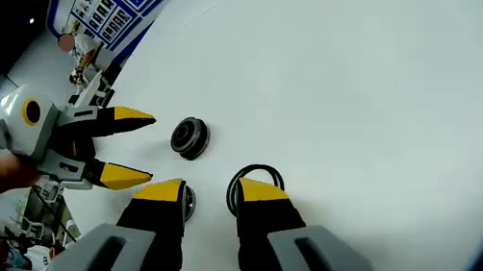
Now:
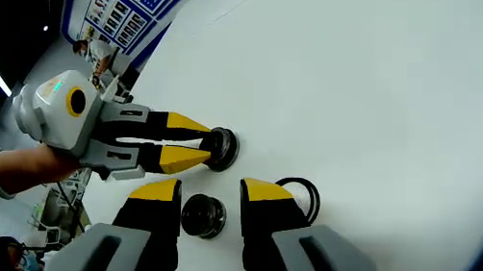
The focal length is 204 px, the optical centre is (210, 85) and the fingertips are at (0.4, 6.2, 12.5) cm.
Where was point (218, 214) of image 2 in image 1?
[188, 201]
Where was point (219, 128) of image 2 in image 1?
[191, 118]
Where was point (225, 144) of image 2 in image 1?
[195, 133]
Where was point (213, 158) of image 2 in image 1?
[183, 146]
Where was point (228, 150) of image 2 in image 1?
[198, 139]
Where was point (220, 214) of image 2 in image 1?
[190, 201]
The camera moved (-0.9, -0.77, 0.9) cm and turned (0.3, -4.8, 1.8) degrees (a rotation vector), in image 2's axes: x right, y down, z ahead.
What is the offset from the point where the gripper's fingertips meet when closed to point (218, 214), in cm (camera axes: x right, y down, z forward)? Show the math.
Match in image 1: (188, 201)
Lens distortion: too large to triangulate
Depth by eye ≈ 14.7 cm
Right of the camera ≈ 0.7 cm
Down from the camera ≈ 10.9 cm
Offset = (right, down, depth) − fingertips = (0.7, 10.9, 14.7) − (0.4, 6.2, 12.5) = (0.3, 4.7, 2.2) cm
Between the fingers? no
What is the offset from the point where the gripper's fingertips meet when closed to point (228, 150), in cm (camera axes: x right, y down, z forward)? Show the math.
Match in image 1: (198, 139)
Lens distortion: too large to triangulate
Depth by eye ≈ 18.3 cm
Right of the camera ≈ 1.7 cm
Down from the camera ≈ 6.1 cm
Offset = (right, down, depth) − fingertips = (1.7, 6.1, 18.3) − (0.4, 6.2, 12.5) = (1.3, -0.1, 5.8) cm
Between the fingers? no
